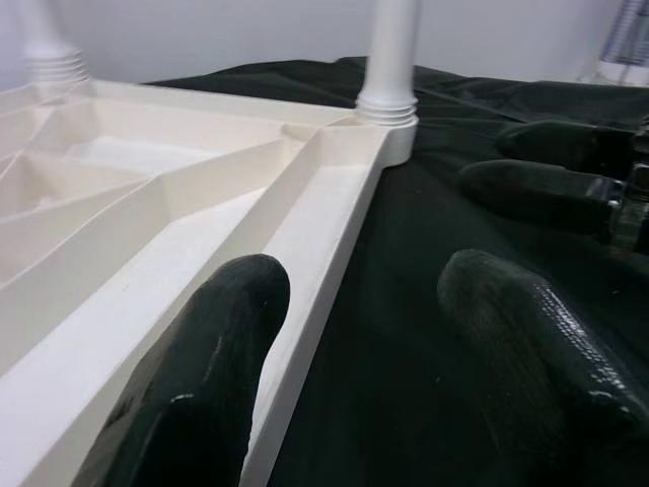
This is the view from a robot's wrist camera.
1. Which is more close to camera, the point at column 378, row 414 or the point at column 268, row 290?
The point at column 268, row 290.
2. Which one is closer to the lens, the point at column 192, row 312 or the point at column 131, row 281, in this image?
The point at column 192, row 312.
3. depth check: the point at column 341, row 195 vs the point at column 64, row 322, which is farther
The point at column 341, row 195.
